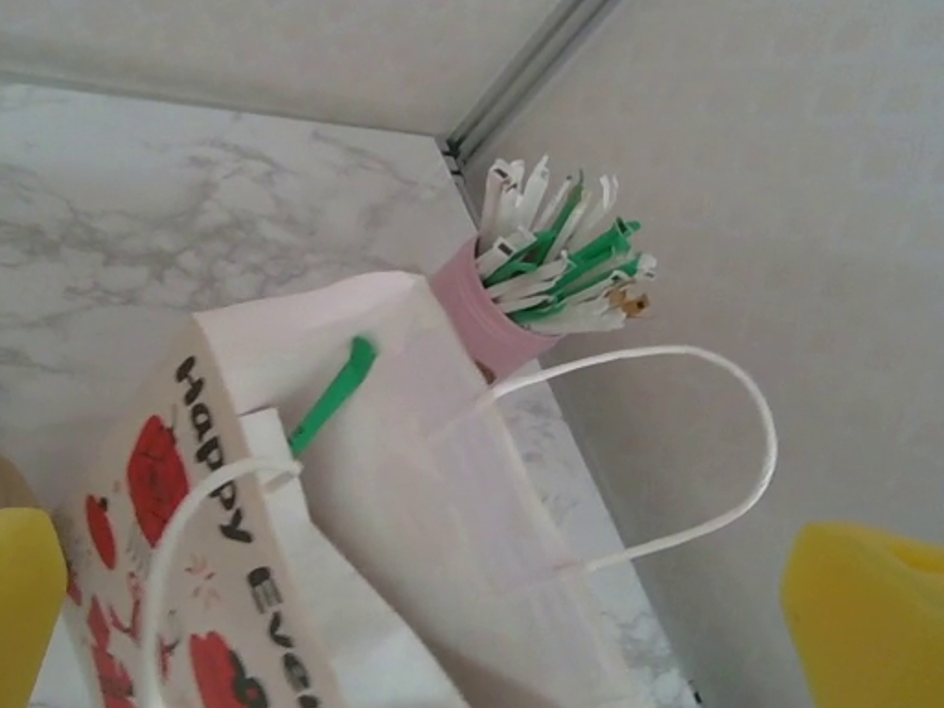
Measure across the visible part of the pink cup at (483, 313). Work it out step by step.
Physical span ~ 9.4 cm
Endpoints: (442, 267), (525, 360)
Span in pixels = sqrt((525 - 442)**2 + (360 - 267)**2) = 125 px
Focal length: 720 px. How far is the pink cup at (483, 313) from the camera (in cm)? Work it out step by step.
Distance from the camera = focal length * physical span / span in pixels = 720 * 9.4 / 125 = 54.1 cm
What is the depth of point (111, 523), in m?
0.32
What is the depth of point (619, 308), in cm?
50.4
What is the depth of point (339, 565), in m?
0.35
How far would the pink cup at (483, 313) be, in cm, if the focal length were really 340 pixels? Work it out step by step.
Distance from the camera = focal length * physical span / span in pixels = 340 * 9.4 / 125 = 25.6 cm
